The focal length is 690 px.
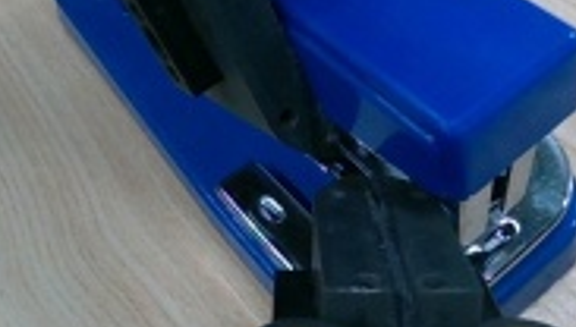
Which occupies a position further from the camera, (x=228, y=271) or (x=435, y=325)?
(x=228, y=271)

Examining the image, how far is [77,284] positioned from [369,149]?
78 millimetres

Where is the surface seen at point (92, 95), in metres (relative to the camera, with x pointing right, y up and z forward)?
(-0.047, 0.016, 0.166)

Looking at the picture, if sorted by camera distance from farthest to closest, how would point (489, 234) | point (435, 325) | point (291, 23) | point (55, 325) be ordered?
1. point (55, 325)
2. point (489, 234)
3. point (291, 23)
4. point (435, 325)

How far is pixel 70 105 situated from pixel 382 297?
11.7 centimetres

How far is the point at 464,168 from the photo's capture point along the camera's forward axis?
0.08m

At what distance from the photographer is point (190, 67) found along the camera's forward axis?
0.10m

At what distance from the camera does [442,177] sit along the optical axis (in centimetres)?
7.7

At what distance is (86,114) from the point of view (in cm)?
16.3

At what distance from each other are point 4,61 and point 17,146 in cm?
2.9

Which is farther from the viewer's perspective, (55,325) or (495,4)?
(55,325)

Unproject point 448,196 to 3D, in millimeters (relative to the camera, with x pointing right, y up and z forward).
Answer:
(17, -4, 73)

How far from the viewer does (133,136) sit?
15.8cm

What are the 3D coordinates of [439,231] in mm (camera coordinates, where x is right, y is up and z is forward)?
(17, -8, 78)

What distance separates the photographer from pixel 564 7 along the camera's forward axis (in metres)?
0.16

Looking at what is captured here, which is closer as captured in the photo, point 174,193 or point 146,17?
point 146,17

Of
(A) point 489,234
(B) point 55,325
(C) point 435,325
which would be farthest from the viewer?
(B) point 55,325

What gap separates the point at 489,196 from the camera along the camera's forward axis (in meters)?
0.09

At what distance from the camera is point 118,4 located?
164 millimetres

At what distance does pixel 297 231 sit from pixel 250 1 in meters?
0.04

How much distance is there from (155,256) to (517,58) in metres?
0.09

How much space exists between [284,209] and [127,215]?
4.1 centimetres

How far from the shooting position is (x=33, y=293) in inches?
5.45
